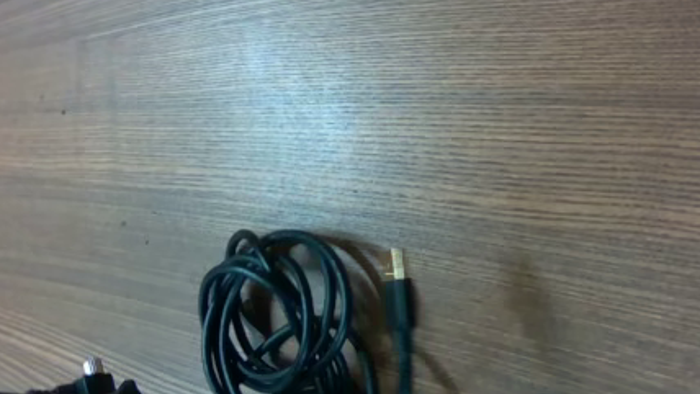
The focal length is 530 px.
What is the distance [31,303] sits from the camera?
42.5 centimetres

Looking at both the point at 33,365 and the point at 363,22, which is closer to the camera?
the point at 363,22

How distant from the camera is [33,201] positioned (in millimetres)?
421

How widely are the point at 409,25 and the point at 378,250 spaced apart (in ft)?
0.365

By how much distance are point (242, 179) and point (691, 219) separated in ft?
0.731

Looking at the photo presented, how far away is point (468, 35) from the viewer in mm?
246

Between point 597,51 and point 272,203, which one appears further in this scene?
point 272,203

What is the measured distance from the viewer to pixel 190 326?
0.335 metres

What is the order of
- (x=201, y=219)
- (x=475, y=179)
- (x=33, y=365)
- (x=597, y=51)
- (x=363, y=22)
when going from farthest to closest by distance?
(x=33, y=365) → (x=201, y=219) → (x=363, y=22) → (x=475, y=179) → (x=597, y=51)

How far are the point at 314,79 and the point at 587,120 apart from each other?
0.451ft

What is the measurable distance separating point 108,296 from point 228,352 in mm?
140

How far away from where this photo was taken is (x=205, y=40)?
1.069 ft

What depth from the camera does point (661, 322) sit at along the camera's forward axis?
20.8 centimetres

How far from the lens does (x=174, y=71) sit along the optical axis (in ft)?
1.115

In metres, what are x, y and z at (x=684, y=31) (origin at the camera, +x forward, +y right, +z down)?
(0.205, 0.127, -0.063)

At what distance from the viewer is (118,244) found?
0.369 m

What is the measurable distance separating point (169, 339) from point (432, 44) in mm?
246

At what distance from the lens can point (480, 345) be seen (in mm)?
243

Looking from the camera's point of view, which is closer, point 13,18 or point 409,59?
point 409,59

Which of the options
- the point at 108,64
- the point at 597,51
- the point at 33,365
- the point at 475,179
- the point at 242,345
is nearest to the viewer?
the point at 597,51

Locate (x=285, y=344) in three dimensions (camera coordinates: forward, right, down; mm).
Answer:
(294, -36, 83)

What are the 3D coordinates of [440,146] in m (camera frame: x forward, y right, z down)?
(0.253, 0.043, -0.024)

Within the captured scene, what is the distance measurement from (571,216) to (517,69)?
6.8 centimetres
